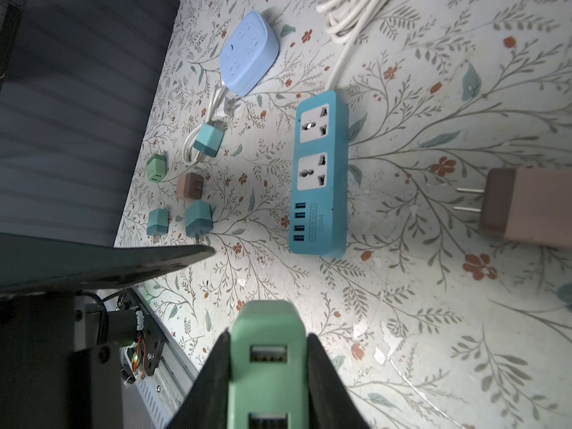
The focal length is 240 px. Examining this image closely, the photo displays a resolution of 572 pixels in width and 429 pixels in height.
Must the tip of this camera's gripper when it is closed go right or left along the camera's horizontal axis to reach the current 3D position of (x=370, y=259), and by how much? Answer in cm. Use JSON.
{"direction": "right", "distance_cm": 8.5}

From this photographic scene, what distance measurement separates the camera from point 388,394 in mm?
204

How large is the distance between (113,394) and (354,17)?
35.1 centimetres

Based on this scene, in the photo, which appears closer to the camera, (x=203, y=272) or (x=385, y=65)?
(x=385, y=65)

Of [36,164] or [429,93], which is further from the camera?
[36,164]

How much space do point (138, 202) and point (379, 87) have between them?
0.580 m

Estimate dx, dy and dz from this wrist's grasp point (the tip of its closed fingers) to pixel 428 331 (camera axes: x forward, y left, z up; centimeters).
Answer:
(10.0, -11.6, -3.6)

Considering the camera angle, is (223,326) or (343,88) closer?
(343,88)

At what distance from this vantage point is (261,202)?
32.6cm

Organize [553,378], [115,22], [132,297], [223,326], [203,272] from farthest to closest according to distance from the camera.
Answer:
[115,22], [132,297], [203,272], [223,326], [553,378]

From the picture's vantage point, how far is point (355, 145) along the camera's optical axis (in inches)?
10.06

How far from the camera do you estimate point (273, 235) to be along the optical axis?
303 mm

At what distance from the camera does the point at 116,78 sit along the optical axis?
590 mm

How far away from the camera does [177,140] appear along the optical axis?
50.7 centimetres

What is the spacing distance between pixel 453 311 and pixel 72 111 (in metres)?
0.791

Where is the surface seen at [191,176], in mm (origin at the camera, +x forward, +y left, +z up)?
(402, 164, 62)

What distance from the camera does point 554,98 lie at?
0.175 metres

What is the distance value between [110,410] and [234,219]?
250 mm

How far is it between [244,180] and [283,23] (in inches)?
9.06

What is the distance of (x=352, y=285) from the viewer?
235 mm

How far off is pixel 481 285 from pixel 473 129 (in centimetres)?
11.1

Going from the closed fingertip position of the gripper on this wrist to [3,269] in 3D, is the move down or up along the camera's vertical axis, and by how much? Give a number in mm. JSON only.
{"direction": "up", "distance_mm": 30}

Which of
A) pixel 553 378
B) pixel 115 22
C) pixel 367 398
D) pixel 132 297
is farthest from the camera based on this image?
pixel 115 22

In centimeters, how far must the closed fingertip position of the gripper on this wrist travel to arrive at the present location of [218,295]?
27.4

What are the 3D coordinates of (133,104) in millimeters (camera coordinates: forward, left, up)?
(632, 425, 287)

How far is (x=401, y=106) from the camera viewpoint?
0.769 ft

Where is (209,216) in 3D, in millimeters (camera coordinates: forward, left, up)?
(380, 125, -3)
